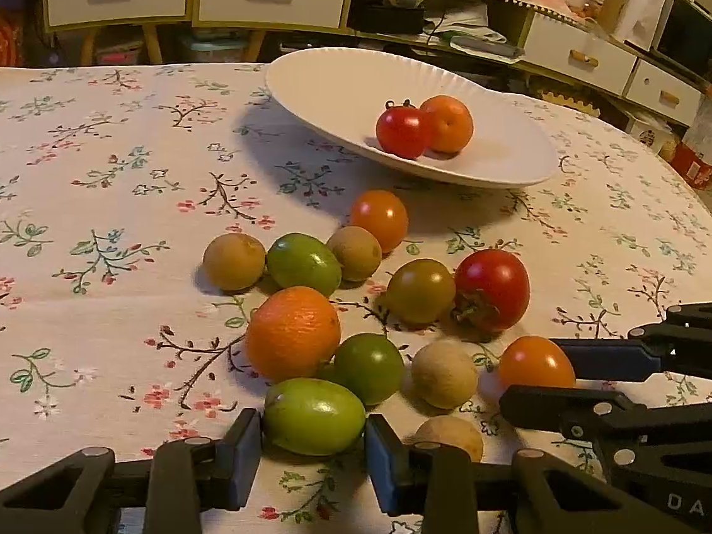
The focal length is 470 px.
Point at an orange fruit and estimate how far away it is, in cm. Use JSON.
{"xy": [292, 334], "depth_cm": 16.3}
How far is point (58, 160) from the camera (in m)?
0.259
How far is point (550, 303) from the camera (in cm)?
23.1
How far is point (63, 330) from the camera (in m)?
0.180
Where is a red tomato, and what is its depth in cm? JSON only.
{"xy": [491, 280], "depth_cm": 19.5}
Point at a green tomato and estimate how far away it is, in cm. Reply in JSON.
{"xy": [310, 417], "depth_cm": 14.3}
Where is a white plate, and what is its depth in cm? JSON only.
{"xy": [338, 92], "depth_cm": 32.9}
